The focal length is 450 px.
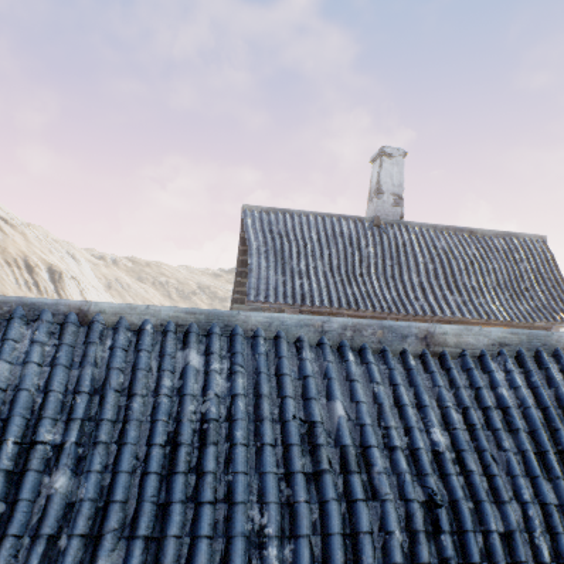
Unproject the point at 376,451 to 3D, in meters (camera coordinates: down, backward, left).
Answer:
(1.23, -3.16, -0.68)

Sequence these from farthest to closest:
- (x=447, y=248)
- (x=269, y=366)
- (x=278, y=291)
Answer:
(x=447, y=248), (x=278, y=291), (x=269, y=366)

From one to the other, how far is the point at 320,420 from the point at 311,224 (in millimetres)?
11193

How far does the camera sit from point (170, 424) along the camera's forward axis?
307 centimetres

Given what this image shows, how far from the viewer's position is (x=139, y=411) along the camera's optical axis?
3.06 metres

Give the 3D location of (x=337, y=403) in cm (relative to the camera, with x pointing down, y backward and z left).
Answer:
(94, -338, -43)

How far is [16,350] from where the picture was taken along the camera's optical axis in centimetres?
322

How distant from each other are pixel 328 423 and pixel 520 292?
12630mm

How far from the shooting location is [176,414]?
123 inches

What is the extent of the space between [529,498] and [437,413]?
0.86 m

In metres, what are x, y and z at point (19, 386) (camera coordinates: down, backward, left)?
(0.73, -3.02, 1.83)

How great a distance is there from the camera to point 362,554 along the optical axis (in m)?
2.66

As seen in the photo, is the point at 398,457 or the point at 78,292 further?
the point at 78,292

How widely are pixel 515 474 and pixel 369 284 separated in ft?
31.8

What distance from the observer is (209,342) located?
358 cm

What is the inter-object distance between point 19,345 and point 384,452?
2.81m

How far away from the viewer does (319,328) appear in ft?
12.6

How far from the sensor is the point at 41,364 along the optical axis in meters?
3.19

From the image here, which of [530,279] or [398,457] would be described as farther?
[530,279]

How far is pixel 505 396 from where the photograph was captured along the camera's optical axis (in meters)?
3.74

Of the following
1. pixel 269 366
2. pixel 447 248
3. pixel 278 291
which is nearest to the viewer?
pixel 269 366

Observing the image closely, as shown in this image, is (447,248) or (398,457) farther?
(447,248)

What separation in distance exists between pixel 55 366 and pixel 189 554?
63.7 inches
